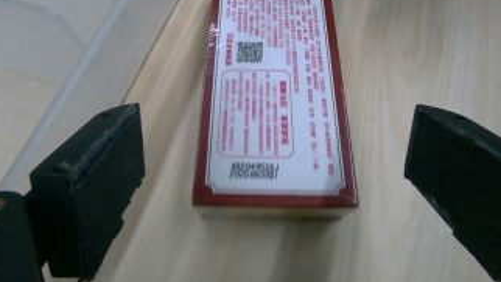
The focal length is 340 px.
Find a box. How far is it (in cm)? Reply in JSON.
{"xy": [274, 167], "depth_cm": 12.4}
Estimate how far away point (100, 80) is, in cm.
12.9
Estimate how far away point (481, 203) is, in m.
0.071
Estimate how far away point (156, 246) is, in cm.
13.3
